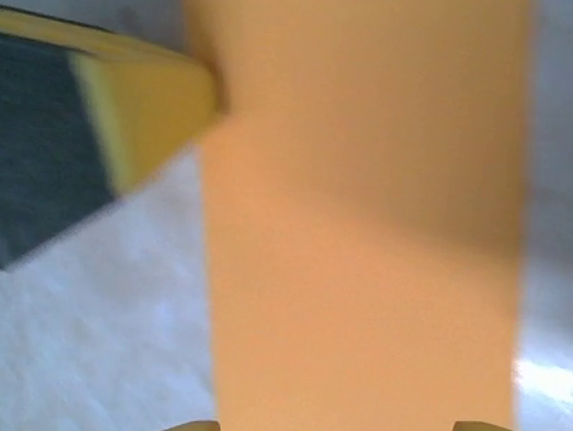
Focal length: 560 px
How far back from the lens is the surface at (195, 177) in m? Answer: 0.174 metres
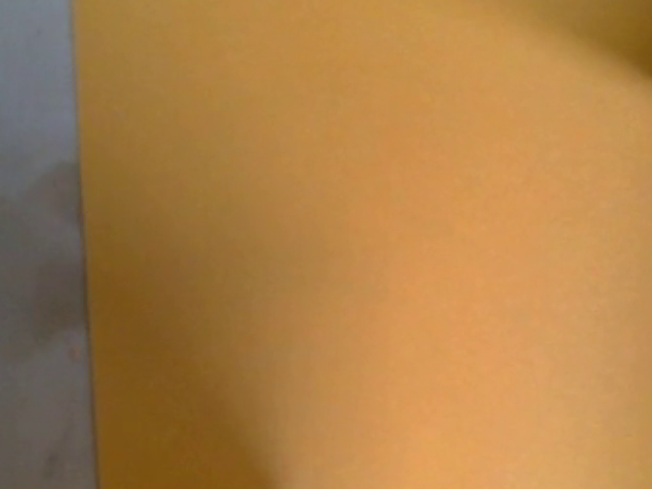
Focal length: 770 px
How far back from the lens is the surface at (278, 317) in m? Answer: 0.085 metres
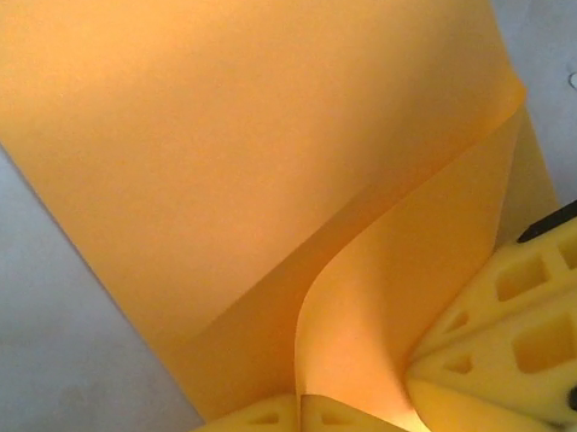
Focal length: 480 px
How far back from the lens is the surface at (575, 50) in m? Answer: 0.118 metres
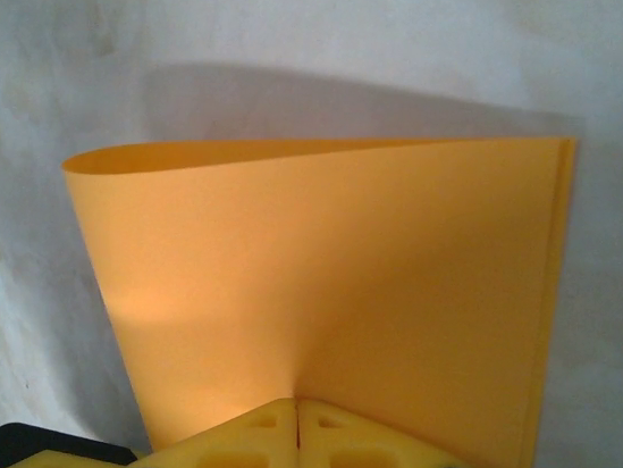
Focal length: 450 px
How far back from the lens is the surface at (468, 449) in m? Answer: 0.069 metres
